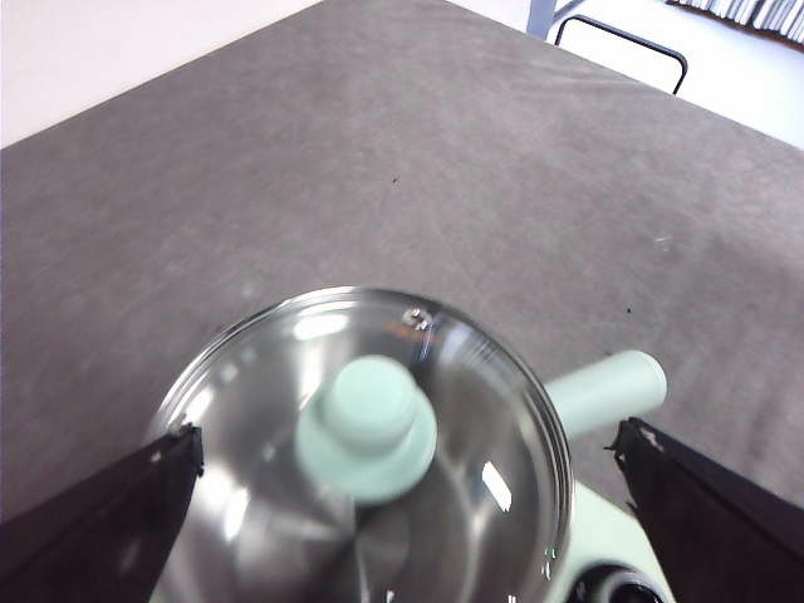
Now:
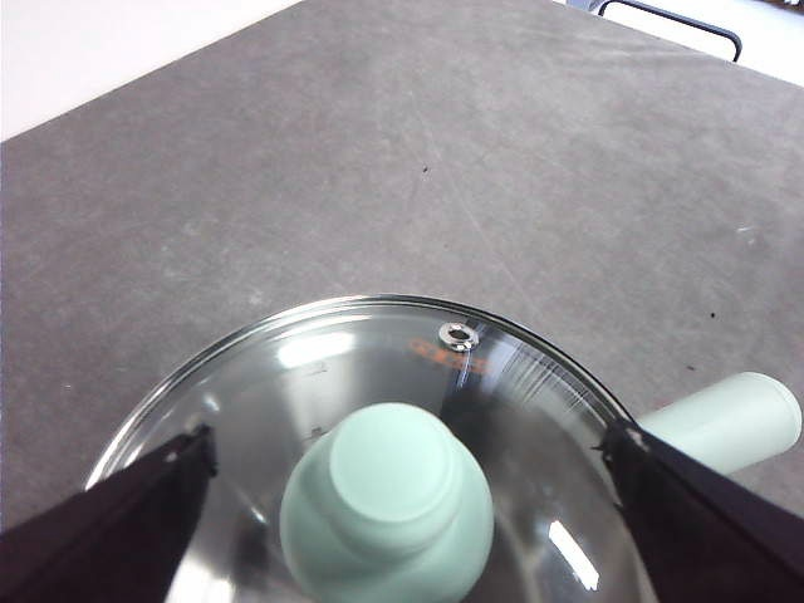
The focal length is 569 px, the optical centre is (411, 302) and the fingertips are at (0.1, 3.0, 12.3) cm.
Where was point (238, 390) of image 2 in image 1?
[253, 359]
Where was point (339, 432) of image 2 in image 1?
[340, 373]
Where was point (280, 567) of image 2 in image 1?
[289, 475]
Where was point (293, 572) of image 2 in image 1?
[305, 468]
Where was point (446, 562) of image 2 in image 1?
[406, 457]
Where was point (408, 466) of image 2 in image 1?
[384, 392]
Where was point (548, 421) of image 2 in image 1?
[483, 384]
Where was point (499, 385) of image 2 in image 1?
[446, 354]
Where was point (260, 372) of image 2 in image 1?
[271, 346]
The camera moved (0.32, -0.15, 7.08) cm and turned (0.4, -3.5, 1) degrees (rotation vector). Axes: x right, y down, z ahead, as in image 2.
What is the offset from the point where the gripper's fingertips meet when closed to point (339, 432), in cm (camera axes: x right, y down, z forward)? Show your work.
In image 1: (340, 373)
Lens distortion: small
Corrected for the turn = (340, 373) rotated by (-0.4, 3.5, -1) degrees = (376, 378)
Disparity in y = 378 - 432 = -54 px
Pixels from centre = 378 - 302 = 76 px
Depth = (focal length * move down - pixels from centre * move ahead) / disparity = (569 * (-0.15) - 76 * 7.08) / (-54) = (-85.35 - 538.08) / (-54) = -623.43 / (-54) = 11.5 cm
Right of the camera = (x - centre x) * depth / focal length = (339 - 411) * 11.5 / 569 = -1.5 cm
Down from the camera = (y - centre y) * depth / focal length = (432 - 302) * 11.5 / 569 = 2.6 cm
Offset = (right, down, depth) - fingertips = (-1.5, 2.6, 11.5) - (0.1, 3.0, 12.3) = (-1.6, -0.4, -0.8) cm
Would the fingertips close on that exact spot? yes
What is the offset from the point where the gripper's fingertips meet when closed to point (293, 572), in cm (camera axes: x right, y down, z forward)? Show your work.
In image 1: (305, 468)
Lens distortion: small
Corrected for the turn = (305, 468) rotated by (-0.4, 3.5, -1) degrees = (343, 472)
Disparity in y = 472 - 572 = -100 px
Pixels from centre = 472 - 302 = 170 px
Depth = (focal length * move down - pixels from centre * move ahead) / disparity = (569 * (-0.15) - 170 * 7.08) / (-100) = (-85.35 - 1203.6) / (-100) = -1288.95 / (-100) = 12.9 cm
Right of the camera = (x - centre x) * depth / focal length = (293 - 411) * 12.9 / 569 = -2.7 cm
Down from the camera = (y - centre y) * depth / focal length = (572 - 302) * 12.9 / 569 = 6.1 cm
Offset = (right, down, depth) - fingertips = (-2.7, 6.1, 12.9) - (0.1, 3.0, 12.3) = (-2.8, 3.1, 0.6) cm
Would the fingertips close on that exact spot? no
